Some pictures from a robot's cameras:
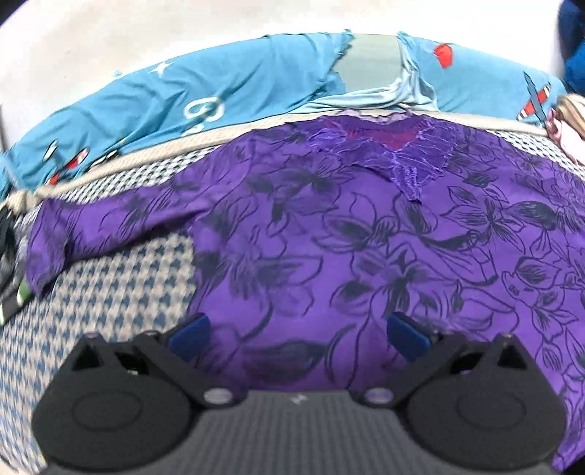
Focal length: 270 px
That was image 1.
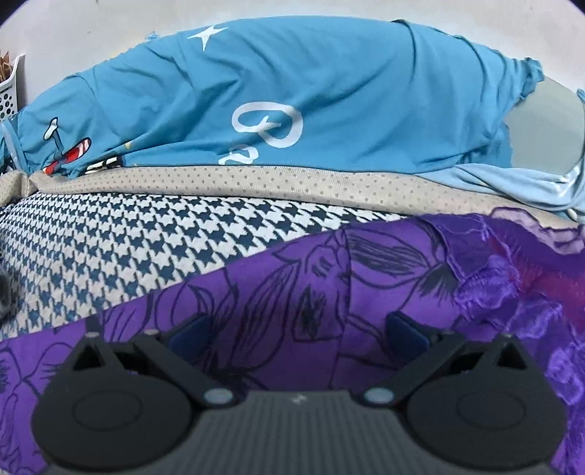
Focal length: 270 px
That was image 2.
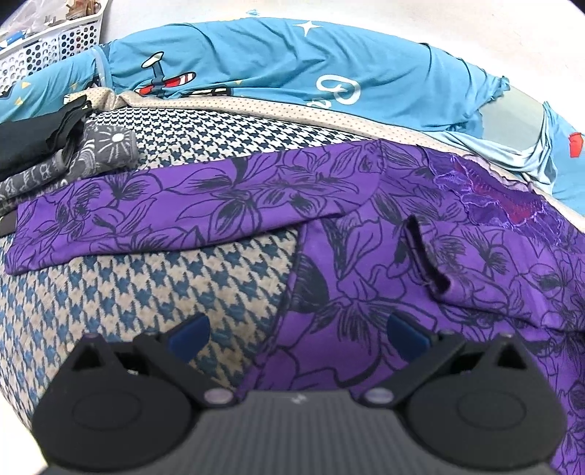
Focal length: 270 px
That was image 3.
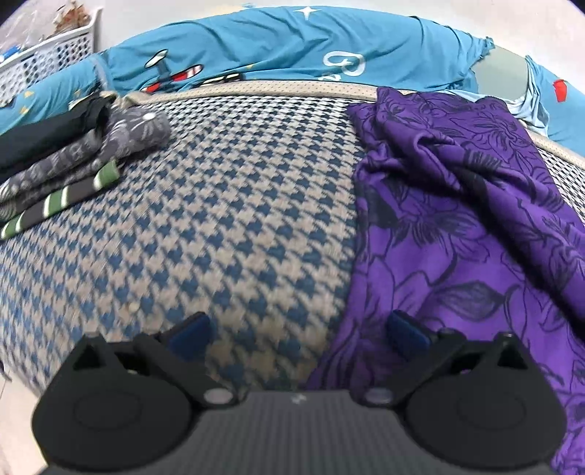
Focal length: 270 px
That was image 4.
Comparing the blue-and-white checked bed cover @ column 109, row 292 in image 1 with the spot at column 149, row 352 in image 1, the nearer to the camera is the spot at column 149, row 352 in image 1.
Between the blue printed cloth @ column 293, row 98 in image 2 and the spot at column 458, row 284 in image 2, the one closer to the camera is the spot at column 458, row 284 in image 2.
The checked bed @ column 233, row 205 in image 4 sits 9.0 inches from the camera.
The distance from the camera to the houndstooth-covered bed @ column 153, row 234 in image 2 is 8.7 inches.
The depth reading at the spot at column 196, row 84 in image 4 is 17.4 inches.
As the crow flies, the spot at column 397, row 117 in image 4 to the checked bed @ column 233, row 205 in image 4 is 7.6 inches.
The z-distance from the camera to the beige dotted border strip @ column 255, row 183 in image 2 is 9.7 inches.
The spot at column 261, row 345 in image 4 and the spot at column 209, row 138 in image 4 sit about 10.9 inches from each other.
